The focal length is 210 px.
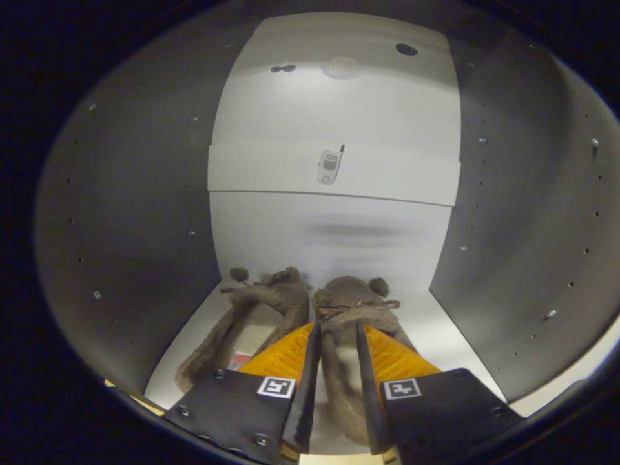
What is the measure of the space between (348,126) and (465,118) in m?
0.16

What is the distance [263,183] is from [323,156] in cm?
9.0

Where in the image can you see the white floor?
(447, 342)

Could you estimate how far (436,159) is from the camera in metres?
0.24

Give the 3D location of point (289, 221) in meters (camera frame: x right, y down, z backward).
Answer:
(-0.029, -0.017, -0.300)

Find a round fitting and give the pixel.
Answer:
[343,68]

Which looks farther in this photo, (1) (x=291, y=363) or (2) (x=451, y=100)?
(2) (x=451, y=100)

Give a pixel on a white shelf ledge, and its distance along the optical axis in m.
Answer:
(396, 177), 0.259 m

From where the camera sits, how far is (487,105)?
0.422ft

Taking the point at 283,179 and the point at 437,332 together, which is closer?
the point at 437,332

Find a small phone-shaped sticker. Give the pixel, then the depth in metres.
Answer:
(329, 166), 0.265 metres

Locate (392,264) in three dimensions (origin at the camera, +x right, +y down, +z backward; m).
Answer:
(0.124, 0.056, -0.299)

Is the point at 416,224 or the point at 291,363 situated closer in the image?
the point at 291,363

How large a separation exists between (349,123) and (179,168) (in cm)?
22.6

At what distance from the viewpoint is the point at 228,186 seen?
291 millimetres

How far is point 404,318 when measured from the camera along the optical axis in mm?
228

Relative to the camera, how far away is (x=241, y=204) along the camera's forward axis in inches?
11.76

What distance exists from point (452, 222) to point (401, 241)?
0.08 metres

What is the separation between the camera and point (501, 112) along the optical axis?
109mm

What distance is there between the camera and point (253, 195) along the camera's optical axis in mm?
291

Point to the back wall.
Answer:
(330,239)

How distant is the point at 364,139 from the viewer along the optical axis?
25.5cm
